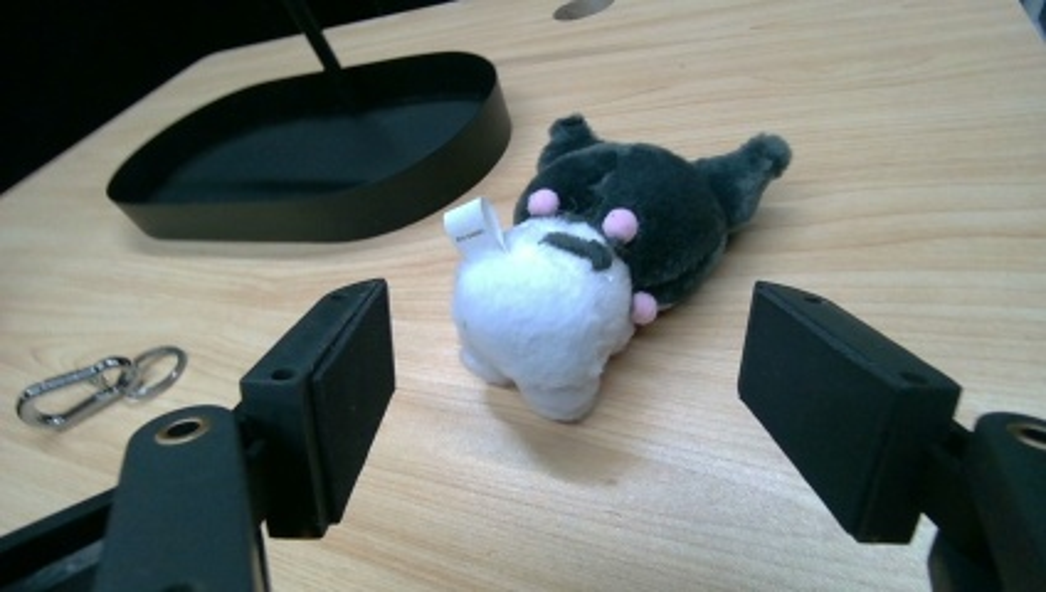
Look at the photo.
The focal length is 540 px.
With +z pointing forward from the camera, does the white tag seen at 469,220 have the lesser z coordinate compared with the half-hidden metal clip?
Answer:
Yes
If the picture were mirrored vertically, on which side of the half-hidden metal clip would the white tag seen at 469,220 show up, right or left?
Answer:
Right
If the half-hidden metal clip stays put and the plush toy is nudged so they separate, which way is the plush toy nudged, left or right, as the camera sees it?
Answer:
Right
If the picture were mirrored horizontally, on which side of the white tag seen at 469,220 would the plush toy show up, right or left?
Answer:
Left
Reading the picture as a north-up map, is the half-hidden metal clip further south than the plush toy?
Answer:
Yes
